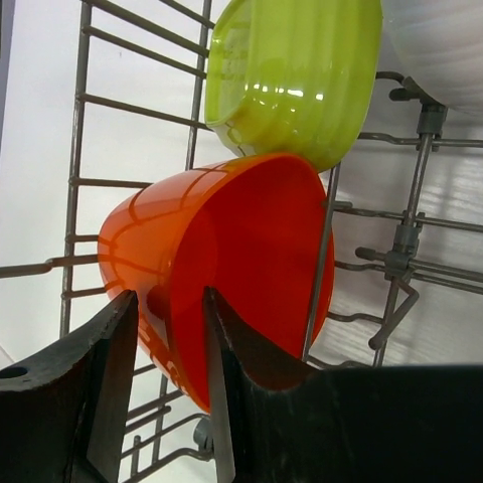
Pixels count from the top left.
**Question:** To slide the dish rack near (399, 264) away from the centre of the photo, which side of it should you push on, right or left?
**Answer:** Left

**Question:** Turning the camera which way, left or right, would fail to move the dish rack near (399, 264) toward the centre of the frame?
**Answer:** Left

